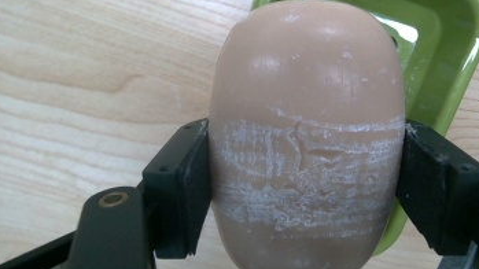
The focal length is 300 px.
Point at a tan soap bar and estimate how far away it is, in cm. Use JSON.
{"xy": [306, 126], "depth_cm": 7.3}
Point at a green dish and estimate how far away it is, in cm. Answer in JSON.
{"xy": [427, 3], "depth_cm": 12.9}
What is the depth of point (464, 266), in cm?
95.8
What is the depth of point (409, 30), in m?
0.141
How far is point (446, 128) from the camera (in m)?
0.124
